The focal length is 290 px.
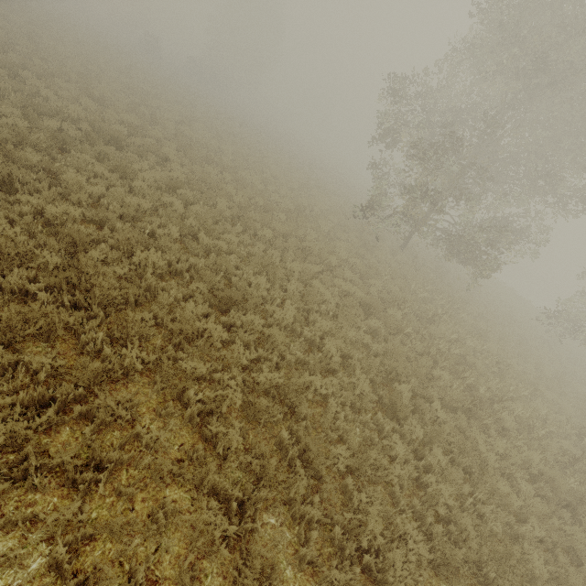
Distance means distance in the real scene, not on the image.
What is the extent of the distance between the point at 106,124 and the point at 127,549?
44.0 feet

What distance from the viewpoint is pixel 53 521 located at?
3051 mm

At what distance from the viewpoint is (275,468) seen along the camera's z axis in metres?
4.26

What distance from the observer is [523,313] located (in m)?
23.7

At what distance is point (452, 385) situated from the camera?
859cm

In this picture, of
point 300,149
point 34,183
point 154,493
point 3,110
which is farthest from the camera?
point 300,149

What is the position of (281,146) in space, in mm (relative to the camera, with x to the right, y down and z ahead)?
(-1168, -14906, 29906)

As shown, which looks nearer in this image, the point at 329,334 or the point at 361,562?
the point at 361,562

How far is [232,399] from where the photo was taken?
15.3ft

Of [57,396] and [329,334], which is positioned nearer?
[57,396]

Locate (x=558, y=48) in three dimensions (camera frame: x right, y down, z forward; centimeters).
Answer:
(1053, -970, 1160)

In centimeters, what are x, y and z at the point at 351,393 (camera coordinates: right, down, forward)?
(125, 216, 631)

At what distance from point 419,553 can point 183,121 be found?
21.3 m

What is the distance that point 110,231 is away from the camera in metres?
6.61

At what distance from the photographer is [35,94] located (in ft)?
35.7

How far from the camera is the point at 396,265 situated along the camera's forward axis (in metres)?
16.4

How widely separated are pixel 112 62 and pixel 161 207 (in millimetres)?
21924

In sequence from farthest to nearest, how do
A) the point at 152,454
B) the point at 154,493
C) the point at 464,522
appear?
1. the point at 464,522
2. the point at 152,454
3. the point at 154,493

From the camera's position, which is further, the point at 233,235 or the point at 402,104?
the point at 402,104

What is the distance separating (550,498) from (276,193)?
593 inches

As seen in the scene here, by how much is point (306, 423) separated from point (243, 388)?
4.38 feet

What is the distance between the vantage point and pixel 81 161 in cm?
830
